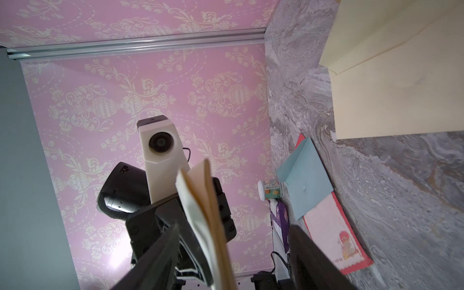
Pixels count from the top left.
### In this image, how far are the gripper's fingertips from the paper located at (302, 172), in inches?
I'd put it at 13.6 inches.

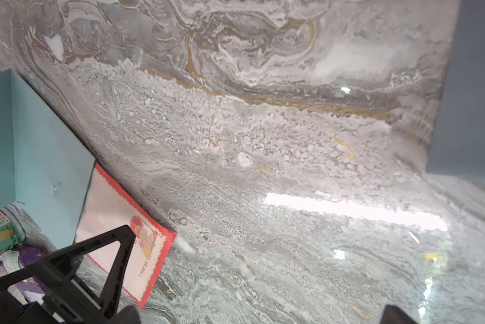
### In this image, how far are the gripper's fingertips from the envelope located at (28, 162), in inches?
I'd put it at 13.7 inches.

